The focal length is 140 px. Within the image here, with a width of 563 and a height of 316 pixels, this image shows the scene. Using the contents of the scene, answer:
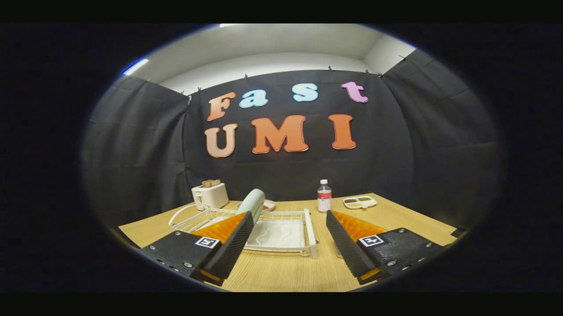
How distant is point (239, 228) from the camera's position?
102 millimetres

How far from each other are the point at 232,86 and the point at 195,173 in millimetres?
847

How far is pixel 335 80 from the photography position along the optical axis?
0.825m

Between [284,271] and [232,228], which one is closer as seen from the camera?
[232,228]

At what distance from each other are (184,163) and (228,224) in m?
1.178

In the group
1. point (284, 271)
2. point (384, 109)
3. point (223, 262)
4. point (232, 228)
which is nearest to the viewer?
point (223, 262)

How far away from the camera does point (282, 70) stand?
997 mm

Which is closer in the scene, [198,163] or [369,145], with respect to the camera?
[369,145]

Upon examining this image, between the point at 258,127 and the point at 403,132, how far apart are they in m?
1.025

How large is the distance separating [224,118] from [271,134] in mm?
399

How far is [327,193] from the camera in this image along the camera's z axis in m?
0.577

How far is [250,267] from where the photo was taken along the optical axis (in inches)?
9.60

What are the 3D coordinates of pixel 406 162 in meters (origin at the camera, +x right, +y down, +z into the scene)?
(0.857, -0.014, 0.747)

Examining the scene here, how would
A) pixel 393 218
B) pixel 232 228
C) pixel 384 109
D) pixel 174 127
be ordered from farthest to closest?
pixel 174 127 → pixel 384 109 → pixel 393 218 → pixel 232 228

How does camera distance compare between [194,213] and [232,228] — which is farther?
[194,213]

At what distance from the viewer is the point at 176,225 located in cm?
35.6

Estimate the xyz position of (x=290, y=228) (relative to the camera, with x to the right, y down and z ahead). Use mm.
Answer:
(18, 265, 466)

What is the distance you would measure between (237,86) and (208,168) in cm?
75.8

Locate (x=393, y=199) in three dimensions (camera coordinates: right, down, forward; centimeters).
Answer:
(75.9, 29.0, 76.8)

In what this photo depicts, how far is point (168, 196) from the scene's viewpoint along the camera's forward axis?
803 mm

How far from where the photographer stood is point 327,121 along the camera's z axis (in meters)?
0.834

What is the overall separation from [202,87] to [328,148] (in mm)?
1348

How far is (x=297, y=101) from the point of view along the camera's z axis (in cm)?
86.0
